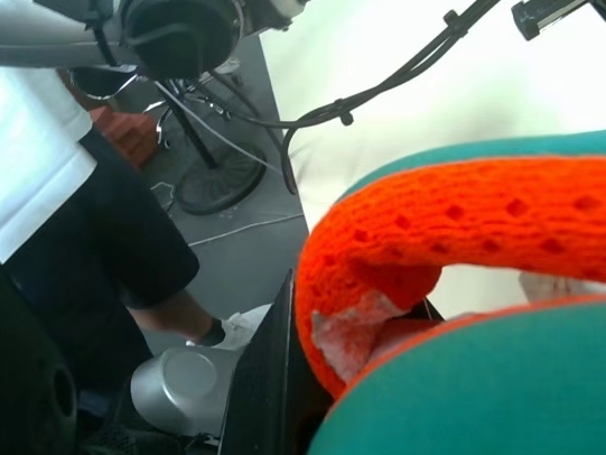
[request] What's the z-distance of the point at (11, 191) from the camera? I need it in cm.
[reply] about 50.4 cm
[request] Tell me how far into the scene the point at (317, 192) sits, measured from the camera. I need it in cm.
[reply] about 37.5 cm
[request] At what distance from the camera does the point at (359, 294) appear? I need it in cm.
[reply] about 6.0 cm
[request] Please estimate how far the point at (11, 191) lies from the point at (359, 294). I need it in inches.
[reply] about 22.0 in
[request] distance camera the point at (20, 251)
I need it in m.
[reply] about 0.571 m
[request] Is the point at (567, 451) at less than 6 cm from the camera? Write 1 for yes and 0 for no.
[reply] 1
